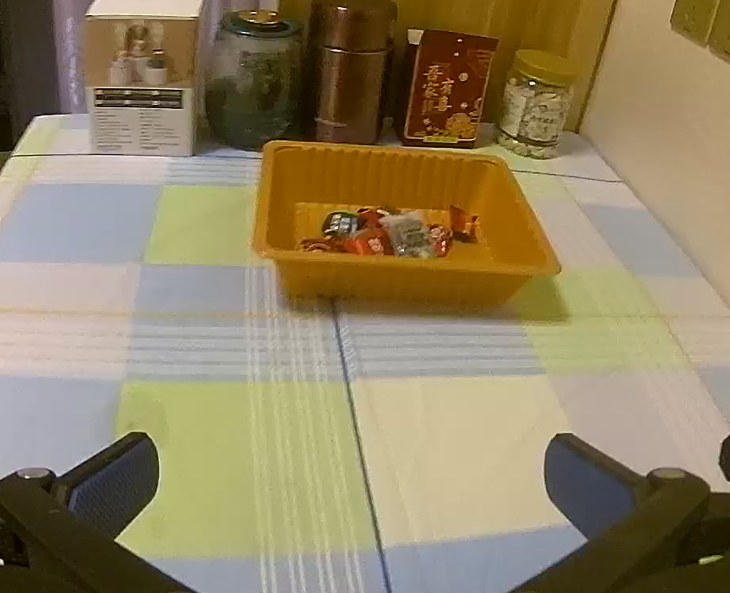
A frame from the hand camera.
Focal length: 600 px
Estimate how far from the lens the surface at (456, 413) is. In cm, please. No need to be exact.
45 centimeters
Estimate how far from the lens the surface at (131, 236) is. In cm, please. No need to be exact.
56 centimeters
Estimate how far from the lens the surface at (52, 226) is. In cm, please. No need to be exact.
55 centimeters
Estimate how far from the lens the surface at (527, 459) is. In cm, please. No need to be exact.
43 centimeters
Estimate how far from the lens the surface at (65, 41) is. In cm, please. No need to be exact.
135 centimeters
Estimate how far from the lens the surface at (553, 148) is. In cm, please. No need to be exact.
82 centimeters
